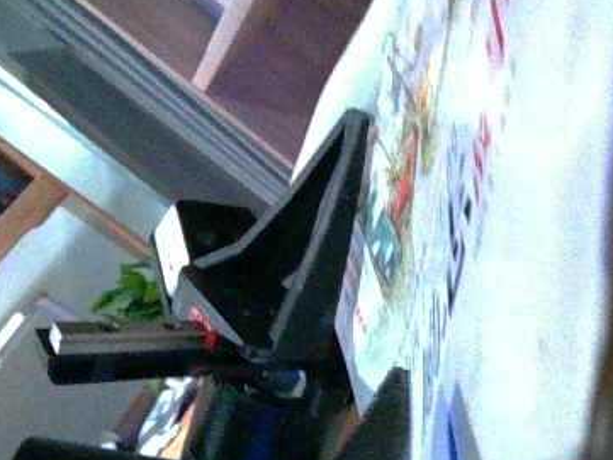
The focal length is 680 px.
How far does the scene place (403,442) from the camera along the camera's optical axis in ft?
0.26

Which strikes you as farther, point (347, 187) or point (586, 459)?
point (347, 187)

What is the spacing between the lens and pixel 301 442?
0.24 meters

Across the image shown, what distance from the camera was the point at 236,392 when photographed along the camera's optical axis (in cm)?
24.2

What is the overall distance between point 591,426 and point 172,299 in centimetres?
20.2

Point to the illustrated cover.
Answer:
(537,167)

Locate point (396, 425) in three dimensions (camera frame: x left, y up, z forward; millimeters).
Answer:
(-11, -24, 81)

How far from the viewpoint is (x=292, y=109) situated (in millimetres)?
877

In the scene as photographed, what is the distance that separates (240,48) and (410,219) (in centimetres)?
71.5

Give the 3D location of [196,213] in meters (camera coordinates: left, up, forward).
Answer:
(0.043, 0.007, 0.275)

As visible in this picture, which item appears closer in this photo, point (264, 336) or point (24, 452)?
point (264, 336)

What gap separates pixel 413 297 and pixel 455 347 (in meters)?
0.03

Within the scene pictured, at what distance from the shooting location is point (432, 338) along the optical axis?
0.12 m

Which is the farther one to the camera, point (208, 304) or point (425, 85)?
point (208, 304)

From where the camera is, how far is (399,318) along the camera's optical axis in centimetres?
14.1

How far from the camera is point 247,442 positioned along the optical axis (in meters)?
0.24

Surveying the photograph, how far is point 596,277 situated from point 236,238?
19.6 cm

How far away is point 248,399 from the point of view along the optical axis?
240mm
